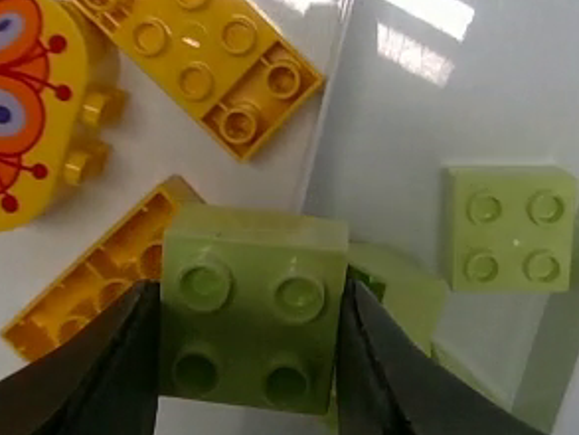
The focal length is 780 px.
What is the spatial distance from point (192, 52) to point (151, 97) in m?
0.028

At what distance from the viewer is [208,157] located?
0.223m

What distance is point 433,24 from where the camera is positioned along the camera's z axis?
0.213m

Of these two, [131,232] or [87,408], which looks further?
[131,232]

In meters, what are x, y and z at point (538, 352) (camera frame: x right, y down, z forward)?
(0.073, 0.039, 0.226)

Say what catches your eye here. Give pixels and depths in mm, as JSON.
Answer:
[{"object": "rounded orange lego", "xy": [6, 109], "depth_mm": 190}]

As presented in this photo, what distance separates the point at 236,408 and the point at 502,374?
8.2 cm

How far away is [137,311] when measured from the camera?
0.410 feet

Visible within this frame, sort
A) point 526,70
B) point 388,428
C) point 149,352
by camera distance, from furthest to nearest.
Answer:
point 526,70 > point 149,352 > point 388,428

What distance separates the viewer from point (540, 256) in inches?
7.96

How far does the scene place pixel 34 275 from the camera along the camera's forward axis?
23.3 cm

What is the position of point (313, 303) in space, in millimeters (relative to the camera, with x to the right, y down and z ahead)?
(4, 15, 133)

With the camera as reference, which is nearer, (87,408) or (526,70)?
(87,408)

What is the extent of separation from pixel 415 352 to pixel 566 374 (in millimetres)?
114

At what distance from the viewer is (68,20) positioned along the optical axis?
0.608 feet

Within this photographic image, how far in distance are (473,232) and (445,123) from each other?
0.033 meters

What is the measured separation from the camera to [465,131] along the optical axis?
21.9 cm

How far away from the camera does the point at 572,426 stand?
236 mm
